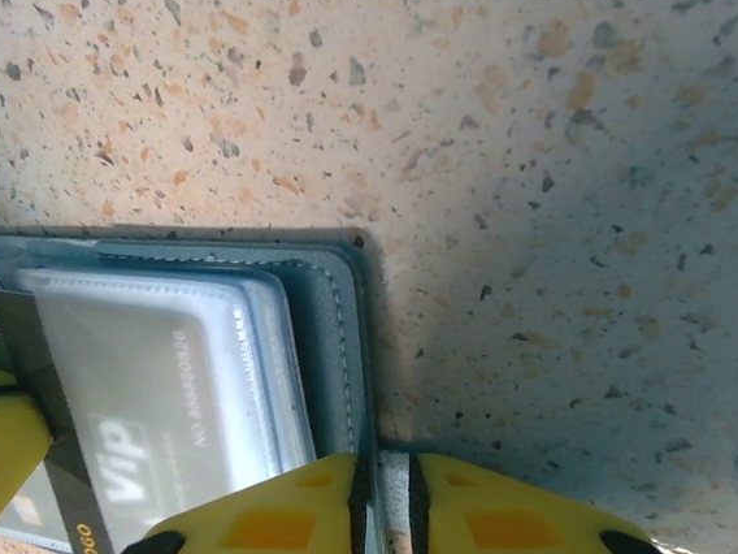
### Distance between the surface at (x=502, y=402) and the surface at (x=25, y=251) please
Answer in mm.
108 mm

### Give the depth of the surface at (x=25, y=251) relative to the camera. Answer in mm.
116 mm

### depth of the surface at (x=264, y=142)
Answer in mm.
84 mm

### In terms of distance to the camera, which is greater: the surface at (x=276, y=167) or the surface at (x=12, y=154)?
the surface at (x=12, y=154)

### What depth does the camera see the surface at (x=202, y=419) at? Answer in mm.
104 mm

